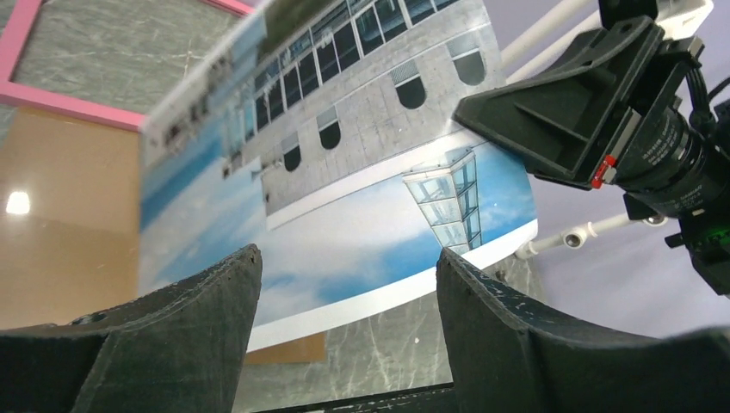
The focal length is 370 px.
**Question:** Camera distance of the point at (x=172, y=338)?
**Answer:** 7.8 centimeters.

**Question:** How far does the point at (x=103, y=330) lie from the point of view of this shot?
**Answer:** 6.2 centimeters.

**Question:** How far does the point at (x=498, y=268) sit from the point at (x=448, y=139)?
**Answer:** 68.9 centimeters.

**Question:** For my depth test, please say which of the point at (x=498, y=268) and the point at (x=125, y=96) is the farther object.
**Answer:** The point at (x=498, y=268).

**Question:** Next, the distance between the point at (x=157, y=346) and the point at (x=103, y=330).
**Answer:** 1.2 centimeters.

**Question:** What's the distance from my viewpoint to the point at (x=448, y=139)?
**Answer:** 21.7 centimeters.

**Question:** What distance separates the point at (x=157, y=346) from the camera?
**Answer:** 7.2 centimeters.

